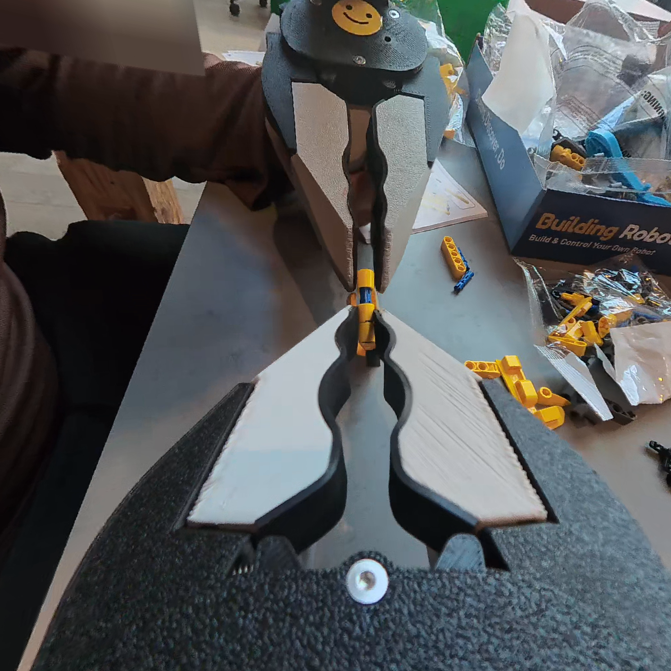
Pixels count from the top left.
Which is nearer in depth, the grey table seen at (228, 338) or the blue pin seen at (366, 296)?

The blue pin

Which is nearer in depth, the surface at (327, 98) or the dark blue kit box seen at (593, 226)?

The surface at (327, 98)

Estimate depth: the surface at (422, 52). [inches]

About 7.4 inches

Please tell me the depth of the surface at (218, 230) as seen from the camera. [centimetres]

About 27.5 centimetres

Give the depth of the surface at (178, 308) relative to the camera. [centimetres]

About 22.8 centimetres

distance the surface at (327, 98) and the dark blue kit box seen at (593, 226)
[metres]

About 0.215 metres

